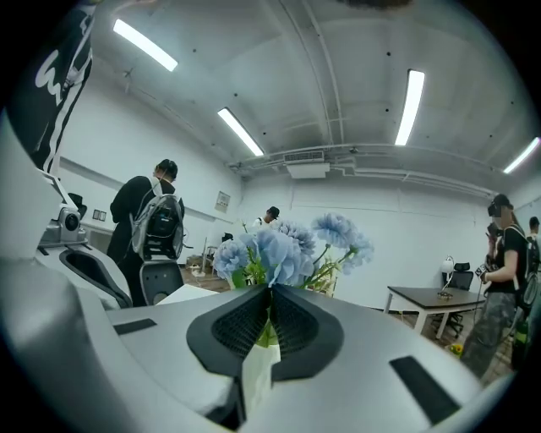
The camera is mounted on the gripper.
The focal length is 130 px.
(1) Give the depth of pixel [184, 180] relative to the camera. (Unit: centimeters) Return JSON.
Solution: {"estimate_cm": 242.9}
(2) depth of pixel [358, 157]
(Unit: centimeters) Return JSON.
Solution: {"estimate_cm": 249.2}
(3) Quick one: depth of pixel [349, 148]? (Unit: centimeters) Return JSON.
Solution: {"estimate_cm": 223.8}
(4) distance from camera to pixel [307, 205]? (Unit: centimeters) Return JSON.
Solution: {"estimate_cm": 301.3}
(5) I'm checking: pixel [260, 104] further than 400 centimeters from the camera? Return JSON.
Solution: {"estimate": false}
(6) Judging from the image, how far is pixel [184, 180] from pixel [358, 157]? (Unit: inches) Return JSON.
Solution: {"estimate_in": 158.2}
